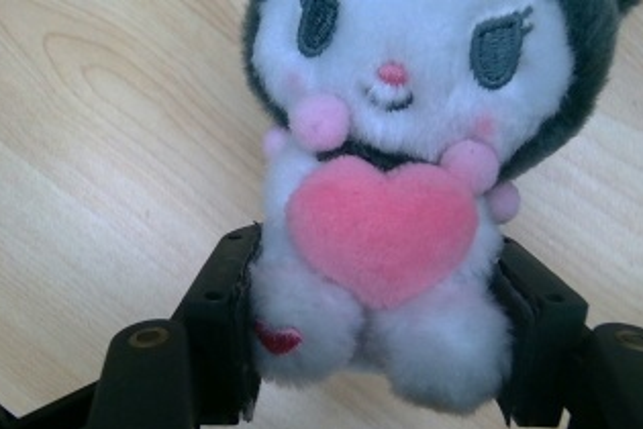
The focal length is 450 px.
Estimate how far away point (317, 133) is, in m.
0.065
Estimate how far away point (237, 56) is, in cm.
18.0
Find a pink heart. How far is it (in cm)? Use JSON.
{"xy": [380, 225], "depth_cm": 6.3}
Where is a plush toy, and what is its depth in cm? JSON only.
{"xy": [425, 94], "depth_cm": 6.2}
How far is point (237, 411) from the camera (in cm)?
7.7
